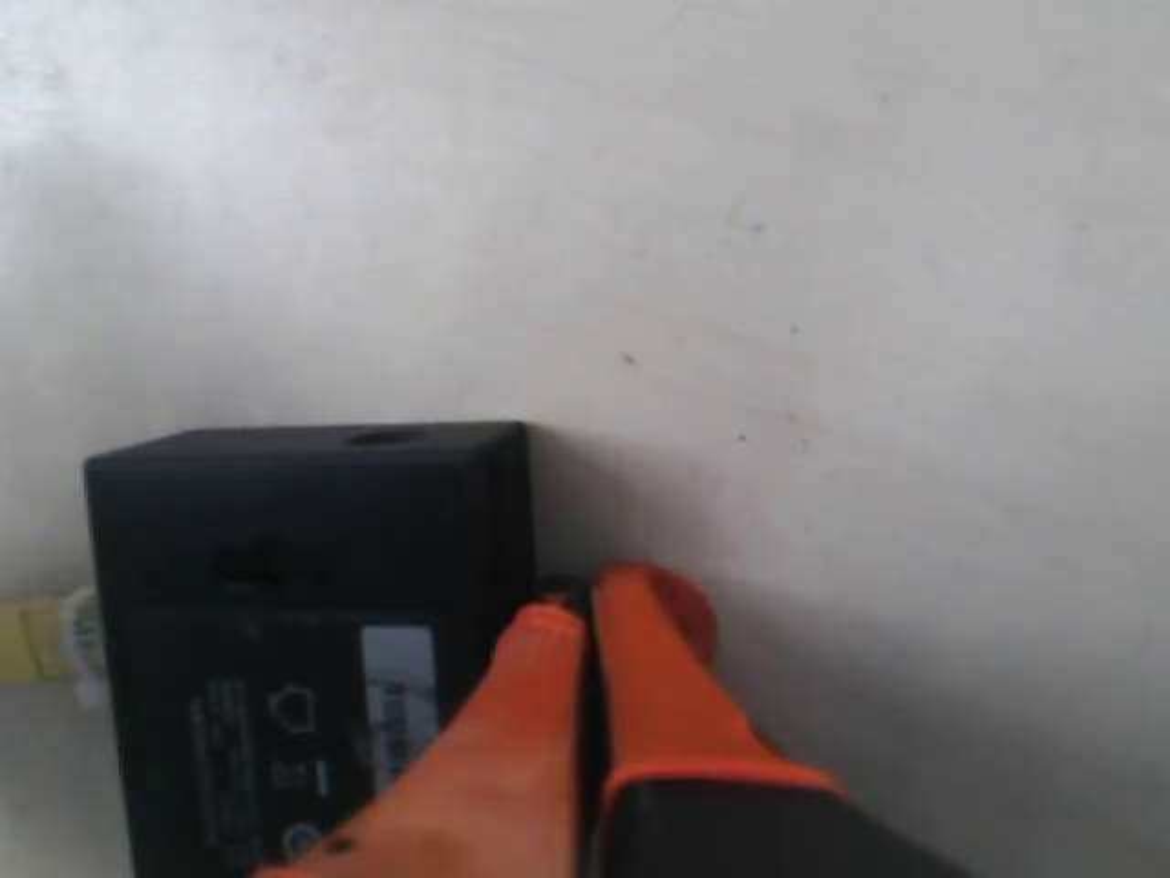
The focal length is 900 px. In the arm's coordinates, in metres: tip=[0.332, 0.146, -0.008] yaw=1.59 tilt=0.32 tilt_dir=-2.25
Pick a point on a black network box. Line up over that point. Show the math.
Black network box: at (311, 586)
Going straight down, the gripper lands at: (614, 619)
Error right in the picture ≈ -0.034 m
Error up in the picture ≈ 0.011 m
Picture right, in the arm's axes = (cos(yaw), sin(yaw)) = (cos(1.59), sin(1.59)) = (-0.019, 1.000)
Picture up, in the arm's axes = (-sin(yaw), cos(yaw)) = (-1.000, -0.019)
Move = error right · picture right + error up · picture up = -0.034 · (-0.019, 1.000) + 0.011 · (-1.000, -0.019) = (-0.010, -0.034) m
Target = tip + move = (0.332, 0.146) + (-0.010, -0.034) = (0.322, 0.112) m
Length of the move = √((-0.010)² + (-0.034)²) = 0.035 m
Lined up already (within 0.02 m)? 0.035 ≥ 0.02, so no
